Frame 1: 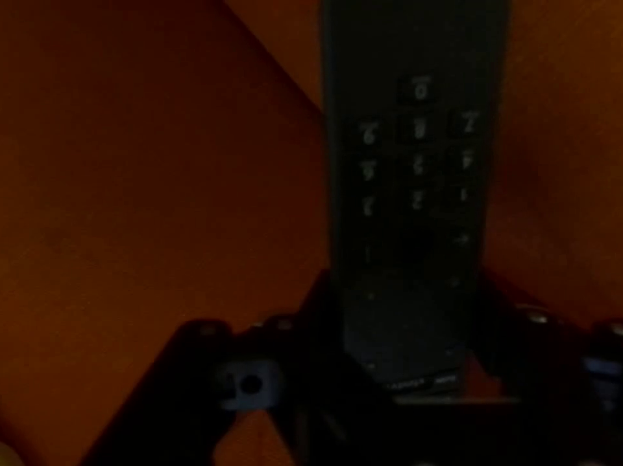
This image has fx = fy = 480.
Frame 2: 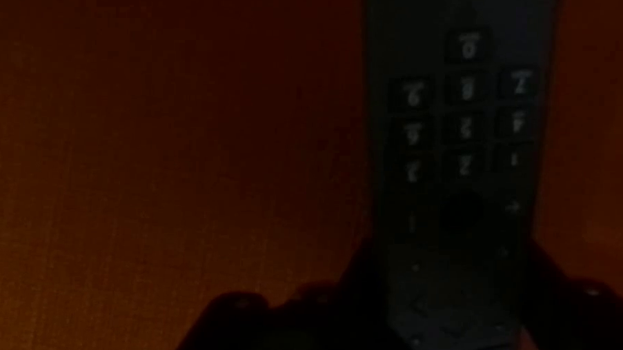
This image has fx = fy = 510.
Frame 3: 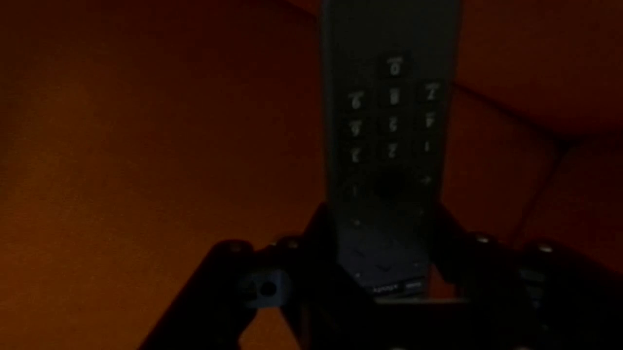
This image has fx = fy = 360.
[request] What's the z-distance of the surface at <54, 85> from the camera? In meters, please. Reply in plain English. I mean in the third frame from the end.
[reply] The camera sees the surface at <54, 85> at a depth of 0.305 m.
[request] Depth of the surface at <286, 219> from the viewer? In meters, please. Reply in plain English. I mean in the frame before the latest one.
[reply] In camera coordinates, the surface at <286, 219> has a depth of 0.188 m.
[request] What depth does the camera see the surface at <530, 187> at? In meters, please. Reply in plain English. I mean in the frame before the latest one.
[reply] The surface at <530, 187> is at a depth of 0.128 m.
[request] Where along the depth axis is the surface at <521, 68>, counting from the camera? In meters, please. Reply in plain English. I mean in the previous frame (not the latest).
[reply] In camera coordinates, the surface at <521, 68> has a depth of 0.116 m.
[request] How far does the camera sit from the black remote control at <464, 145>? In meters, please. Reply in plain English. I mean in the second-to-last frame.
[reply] The black remote control at <464, 145> sits 0.122 m from the camera.
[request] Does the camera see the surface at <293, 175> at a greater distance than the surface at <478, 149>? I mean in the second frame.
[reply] yes
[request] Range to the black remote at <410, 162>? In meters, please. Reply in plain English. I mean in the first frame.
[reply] Measured from the camera, the black remote at <410, 162> is 0.121 m away.
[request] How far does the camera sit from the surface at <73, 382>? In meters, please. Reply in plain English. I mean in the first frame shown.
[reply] The z-distance from the camera to the surface at <73, 382> is 0.351 m.
